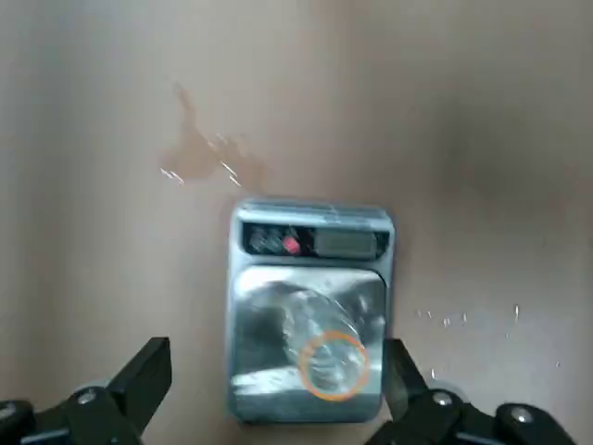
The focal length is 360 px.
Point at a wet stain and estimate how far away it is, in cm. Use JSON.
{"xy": [199, 153], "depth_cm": 35.1}
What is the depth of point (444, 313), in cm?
37.3
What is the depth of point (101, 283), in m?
0.347
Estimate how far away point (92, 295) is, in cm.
34.6
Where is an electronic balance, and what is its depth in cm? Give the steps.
Pixel: (315, 243)
Opposite edges: (305, 421), (314, 203)
Apparent size = √((314 - 305)² + (421 - 203)²) = 218 px
Actual size ≈ 21.0 cm
Depth = focal length · actual size / apparent size = 360 · 21.0 / 218 = 34.7 cm
